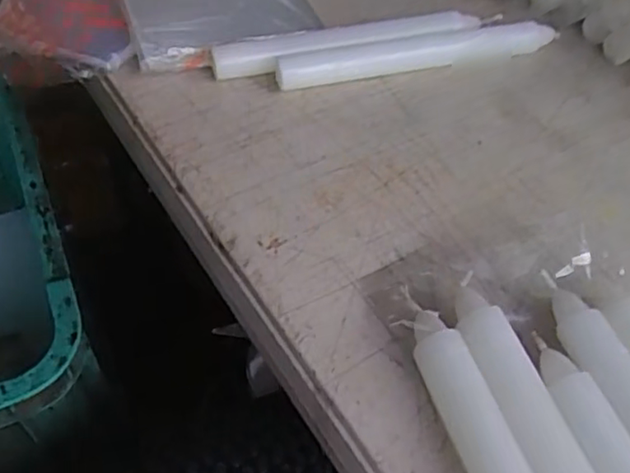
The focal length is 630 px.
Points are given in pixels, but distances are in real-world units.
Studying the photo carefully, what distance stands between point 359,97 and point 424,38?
6.8 cm

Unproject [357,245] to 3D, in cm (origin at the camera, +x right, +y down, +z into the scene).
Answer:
(2.2, 0.5, 32.9)

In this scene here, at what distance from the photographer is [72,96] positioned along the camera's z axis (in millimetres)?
1156

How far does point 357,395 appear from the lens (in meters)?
0.278

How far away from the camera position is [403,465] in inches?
10.15

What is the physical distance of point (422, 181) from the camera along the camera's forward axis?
36.1 centimetres

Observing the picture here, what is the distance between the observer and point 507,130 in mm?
399

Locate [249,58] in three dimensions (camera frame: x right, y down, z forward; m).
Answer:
(-0.042, -0.115, 0.410)

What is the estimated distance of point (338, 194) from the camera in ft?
1.161

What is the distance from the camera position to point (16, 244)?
90.6cm

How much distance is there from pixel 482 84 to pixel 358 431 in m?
0.263

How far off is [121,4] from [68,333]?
0.784ft

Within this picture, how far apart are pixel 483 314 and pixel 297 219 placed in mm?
113

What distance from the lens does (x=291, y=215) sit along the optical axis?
1.119 feet

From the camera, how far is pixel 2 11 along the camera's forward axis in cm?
49.5

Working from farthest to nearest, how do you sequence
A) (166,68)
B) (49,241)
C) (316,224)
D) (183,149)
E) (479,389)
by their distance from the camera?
(49,241), (166,68), (183,149), (316,224), (479,389)

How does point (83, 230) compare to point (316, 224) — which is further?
point (83, 230)

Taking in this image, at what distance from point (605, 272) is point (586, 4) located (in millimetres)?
251

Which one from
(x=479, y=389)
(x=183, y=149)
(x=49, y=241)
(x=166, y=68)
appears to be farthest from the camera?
(x=49, y=241)

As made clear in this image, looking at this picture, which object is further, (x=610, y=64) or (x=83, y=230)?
(x=83, y=230)

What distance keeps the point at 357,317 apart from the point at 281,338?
0.124ft

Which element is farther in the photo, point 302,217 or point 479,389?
point 302,217

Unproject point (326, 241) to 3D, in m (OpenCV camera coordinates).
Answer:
(0.006, 0.003, 0.330)
